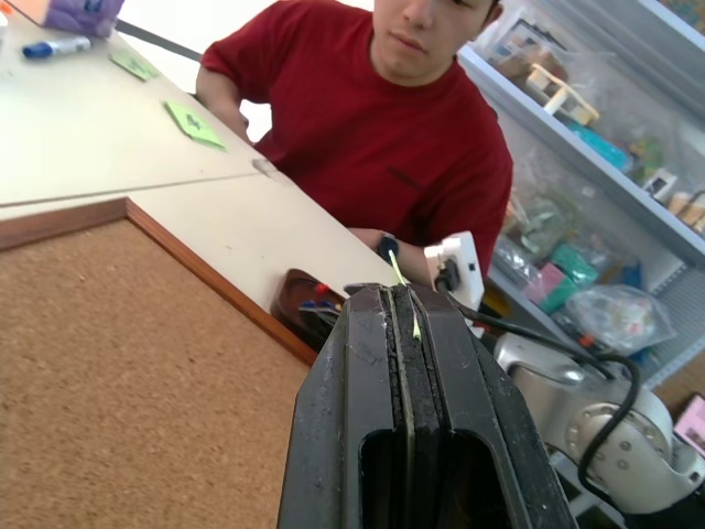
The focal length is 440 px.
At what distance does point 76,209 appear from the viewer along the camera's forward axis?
0.274 m

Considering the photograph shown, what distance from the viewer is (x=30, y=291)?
212 mm

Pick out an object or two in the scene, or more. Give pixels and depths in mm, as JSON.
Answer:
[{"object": "red shirt", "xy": [373, 132], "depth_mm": 756}]

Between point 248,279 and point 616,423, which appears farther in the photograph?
point 248,279

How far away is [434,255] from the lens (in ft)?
1.039

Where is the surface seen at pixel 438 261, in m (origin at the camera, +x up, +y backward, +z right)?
(0.004, -0.316, 0.063)

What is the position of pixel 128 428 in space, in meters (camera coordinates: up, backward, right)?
(-0.071, -0.191, -0.098)

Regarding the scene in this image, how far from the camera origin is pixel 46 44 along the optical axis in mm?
431

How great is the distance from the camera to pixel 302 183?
0.787 metres

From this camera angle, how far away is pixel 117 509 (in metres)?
0.164

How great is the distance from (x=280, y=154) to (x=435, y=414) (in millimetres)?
766

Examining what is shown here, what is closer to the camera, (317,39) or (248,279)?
(248,279)

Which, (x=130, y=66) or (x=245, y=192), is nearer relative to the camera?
(x=245, y=192)

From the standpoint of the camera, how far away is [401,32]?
640 mm

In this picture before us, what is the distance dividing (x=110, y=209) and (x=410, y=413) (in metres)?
0.299

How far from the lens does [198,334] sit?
26.5cm

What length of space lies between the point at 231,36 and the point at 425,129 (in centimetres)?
40.0

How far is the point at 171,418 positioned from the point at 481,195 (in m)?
0.694
